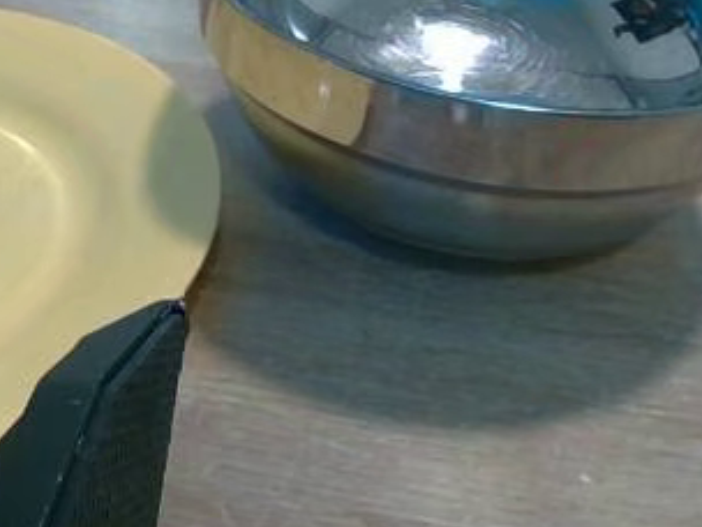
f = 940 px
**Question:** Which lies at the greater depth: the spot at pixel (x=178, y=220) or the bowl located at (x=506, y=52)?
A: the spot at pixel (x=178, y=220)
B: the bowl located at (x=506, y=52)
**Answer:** B

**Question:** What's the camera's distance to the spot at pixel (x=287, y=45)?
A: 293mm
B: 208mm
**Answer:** B

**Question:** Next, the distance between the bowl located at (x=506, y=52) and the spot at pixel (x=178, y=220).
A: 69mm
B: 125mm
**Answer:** B

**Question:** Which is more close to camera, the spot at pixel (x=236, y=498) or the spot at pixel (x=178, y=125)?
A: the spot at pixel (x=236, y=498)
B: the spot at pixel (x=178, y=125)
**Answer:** A

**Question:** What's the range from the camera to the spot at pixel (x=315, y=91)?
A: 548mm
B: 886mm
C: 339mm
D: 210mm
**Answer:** D

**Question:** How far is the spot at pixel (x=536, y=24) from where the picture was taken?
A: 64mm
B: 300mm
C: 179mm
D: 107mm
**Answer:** B

